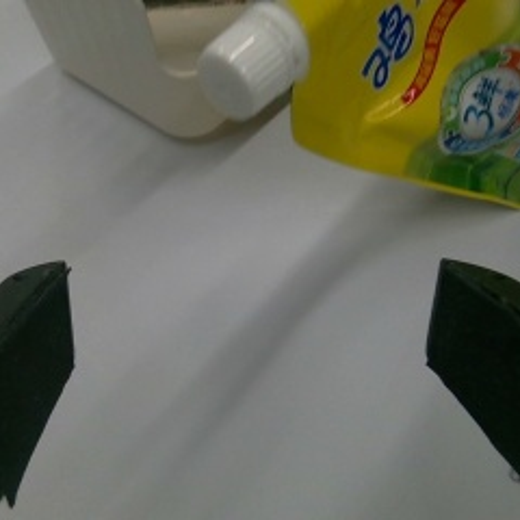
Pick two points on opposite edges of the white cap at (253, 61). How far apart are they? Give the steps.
Actual size ~ 1.9 cm
Edge pixels: (226, 31), (281, 92)
Size in pixels = sqrt((281 - 226)**2 + (92 - 31)**2) = 82 px
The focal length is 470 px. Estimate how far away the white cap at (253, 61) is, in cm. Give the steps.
Distance from the camera = focal length * actual size / size in pixels = 470 * 1.9 / 82 = 10.9 cm
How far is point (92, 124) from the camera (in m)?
0.271
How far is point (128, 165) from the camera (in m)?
0.253
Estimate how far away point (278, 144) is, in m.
0.254
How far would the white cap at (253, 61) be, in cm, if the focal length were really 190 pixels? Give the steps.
Distance from the camera = focal length * actual size / size in pixels = 190 * 1.9 / 82 = 4.4 cm
